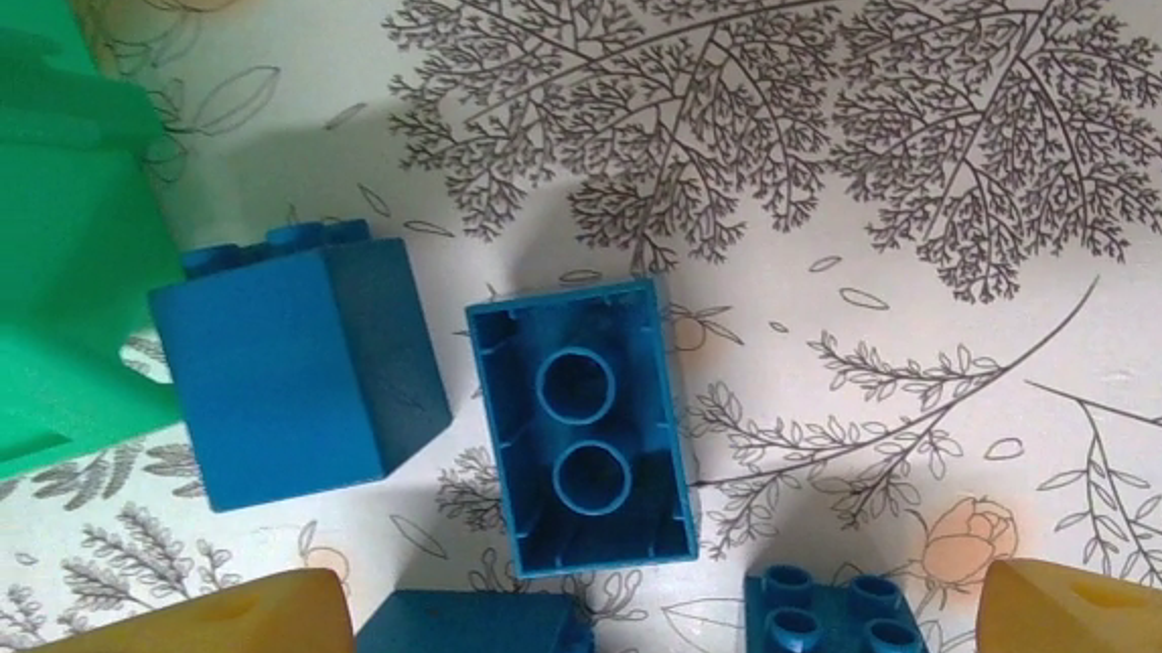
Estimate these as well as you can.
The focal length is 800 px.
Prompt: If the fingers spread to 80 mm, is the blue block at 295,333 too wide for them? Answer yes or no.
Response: No

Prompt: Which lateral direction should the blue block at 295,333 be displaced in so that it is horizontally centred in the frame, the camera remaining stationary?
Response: Right

